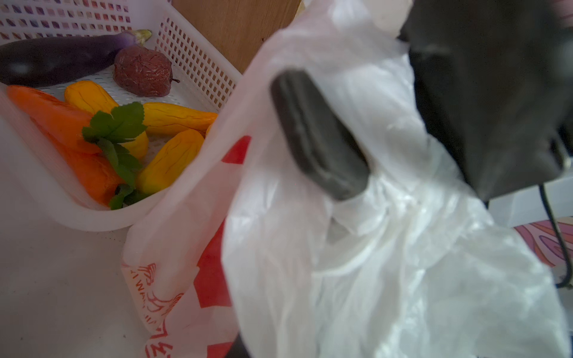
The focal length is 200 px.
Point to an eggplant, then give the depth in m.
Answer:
(62,56), 0.263 m

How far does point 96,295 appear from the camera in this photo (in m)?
0.19

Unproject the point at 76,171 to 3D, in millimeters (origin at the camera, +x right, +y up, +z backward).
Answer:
(-225, 4, -212)

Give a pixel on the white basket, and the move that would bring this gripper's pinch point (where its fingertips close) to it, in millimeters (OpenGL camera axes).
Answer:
[199, 62], offset (-154, 235, -252)

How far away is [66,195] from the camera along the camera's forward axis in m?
0.14

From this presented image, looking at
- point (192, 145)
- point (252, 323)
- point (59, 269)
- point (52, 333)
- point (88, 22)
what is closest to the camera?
point (252, 323)

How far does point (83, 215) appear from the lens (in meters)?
0.14

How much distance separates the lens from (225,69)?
330 millimetres

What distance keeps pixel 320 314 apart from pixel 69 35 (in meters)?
0.45

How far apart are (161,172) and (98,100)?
11.9cm

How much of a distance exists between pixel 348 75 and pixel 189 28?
40.4cm

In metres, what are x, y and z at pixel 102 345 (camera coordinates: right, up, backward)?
(-0.165, -0.140, -0.177)

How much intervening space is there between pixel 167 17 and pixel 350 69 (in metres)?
0.44

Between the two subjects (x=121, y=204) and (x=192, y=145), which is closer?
(x=121, y=204)

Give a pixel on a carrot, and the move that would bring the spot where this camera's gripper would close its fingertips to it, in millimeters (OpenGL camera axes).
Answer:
(59, 120), offset (-229, 103, -107)

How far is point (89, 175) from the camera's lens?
20.9cm

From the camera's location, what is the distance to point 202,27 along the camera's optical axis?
0.36 meters

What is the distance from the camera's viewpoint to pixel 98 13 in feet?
1.02

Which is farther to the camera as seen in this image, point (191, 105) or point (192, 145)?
point (191, 105)

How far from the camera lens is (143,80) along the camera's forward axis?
0.995 feet
